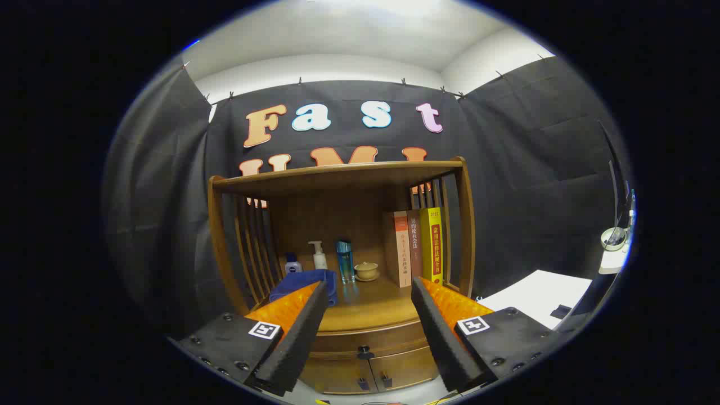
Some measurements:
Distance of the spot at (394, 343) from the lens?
36.8 cm.
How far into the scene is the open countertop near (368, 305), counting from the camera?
It's 44.3 cm away.
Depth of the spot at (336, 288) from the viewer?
Estimated at 48.3 cm.
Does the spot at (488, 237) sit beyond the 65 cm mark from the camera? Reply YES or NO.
YES
